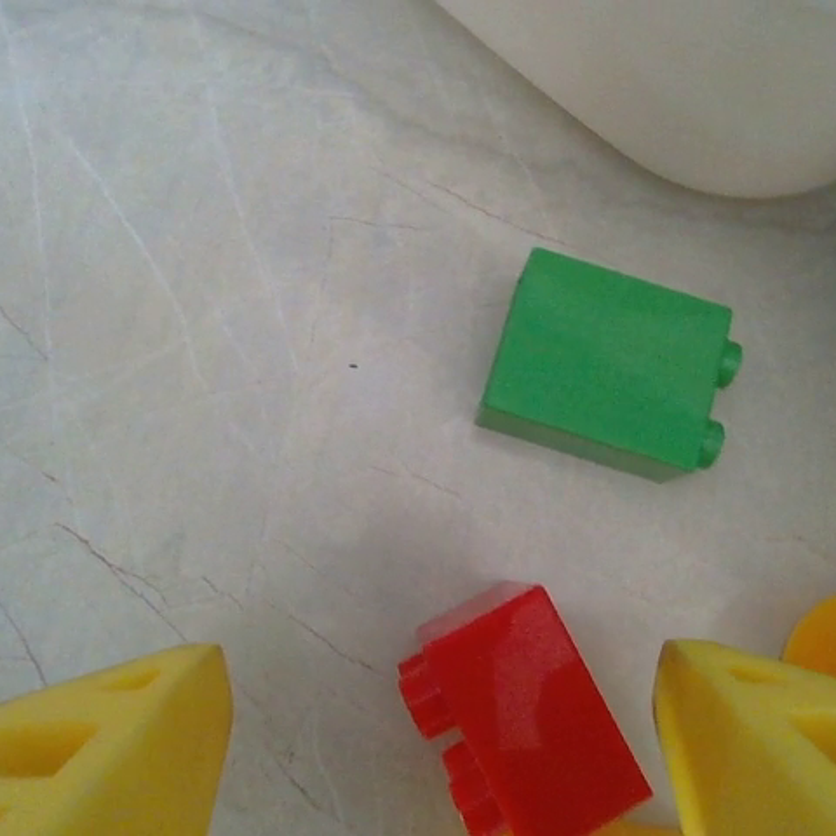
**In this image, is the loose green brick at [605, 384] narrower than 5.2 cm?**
Yes.

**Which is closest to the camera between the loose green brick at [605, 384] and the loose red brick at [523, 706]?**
loose red brick

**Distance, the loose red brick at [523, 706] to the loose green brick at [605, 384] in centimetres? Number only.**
5.5

